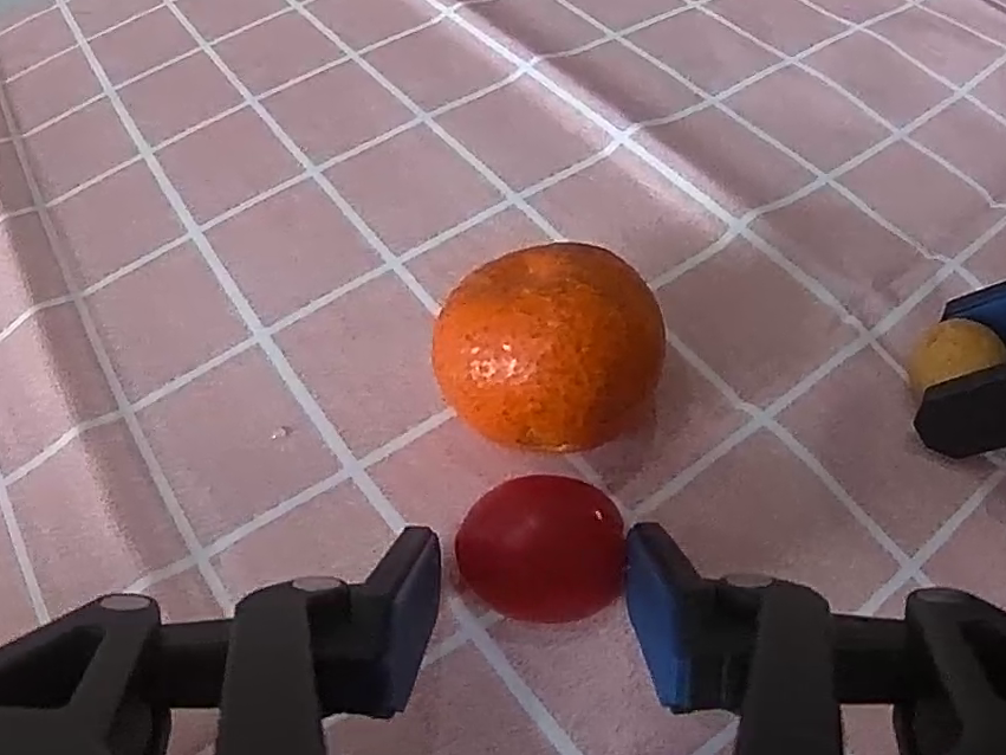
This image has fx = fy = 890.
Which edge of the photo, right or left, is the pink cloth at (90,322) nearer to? Left
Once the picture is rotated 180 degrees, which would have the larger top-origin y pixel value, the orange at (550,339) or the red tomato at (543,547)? The orange
